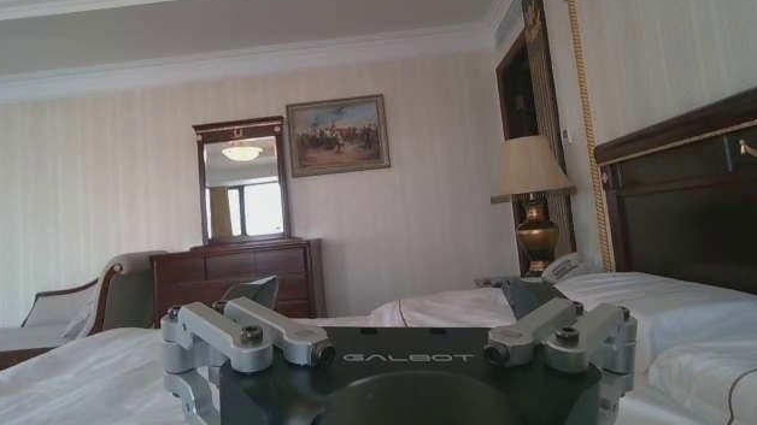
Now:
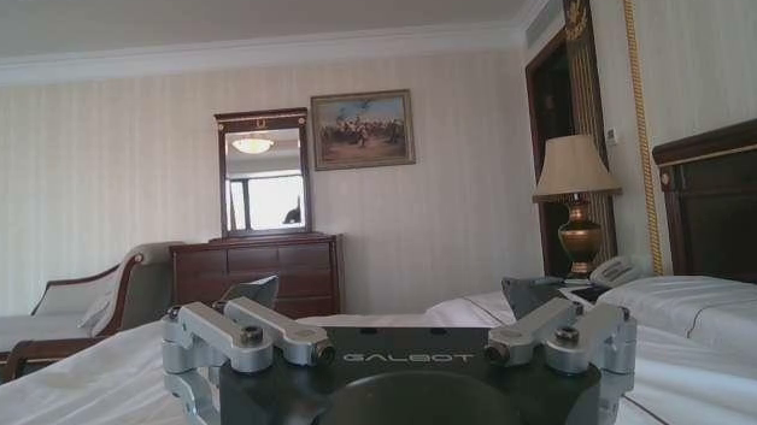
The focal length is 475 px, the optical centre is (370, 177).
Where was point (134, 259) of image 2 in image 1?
[113, 269]
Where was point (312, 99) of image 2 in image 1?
[288, 107]
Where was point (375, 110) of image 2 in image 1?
[349, 115]
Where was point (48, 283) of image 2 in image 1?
[37, 295]
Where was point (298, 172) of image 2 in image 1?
[276, 179]
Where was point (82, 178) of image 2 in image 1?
[68, 192]
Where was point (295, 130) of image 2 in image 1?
[272, 138]
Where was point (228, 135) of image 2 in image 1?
[206, 145]
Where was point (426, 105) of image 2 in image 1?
[399, 109]
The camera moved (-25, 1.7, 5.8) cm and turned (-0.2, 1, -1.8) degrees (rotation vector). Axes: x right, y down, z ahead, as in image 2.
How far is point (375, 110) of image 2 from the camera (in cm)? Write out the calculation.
In image 1: (349, 115)
Lens distortion: small
Corrected for the turn = (349, 115) rotated by (0.2, -1, 1.8) degrees = (343, 112)
Shift in x = 343 - 375 = -32 px
Pixels from centre = 343 - 370 = -27 px
Depth = (focal length * move right - pixels from centre * move ahead) / shift = (475 * (-25) - (-27) * 5.8) / (-32) = (-11875 - (-156.6)) / (-32) = -11718.4 / (-32) = 366.2 cm
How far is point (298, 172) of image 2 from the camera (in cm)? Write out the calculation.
In image 1: (276, 179)
Lens distortion: small
Corrected for the turn = (276, 179) rotated by (0.2, -1, 1.8) degrees = (267, 174)
Shift in x = 267 - 298 = -31 px
Pixels from centre = 267 - 370 = -103 px
Depth = (focal length * move right - pixels from centre * move ahead) / shift = (475 * (-25) - (-103) * 5.8) / (-31) = (-11875 - (-597.4)) / (-31) = -11277.6 / (-31) = 363.8 cm
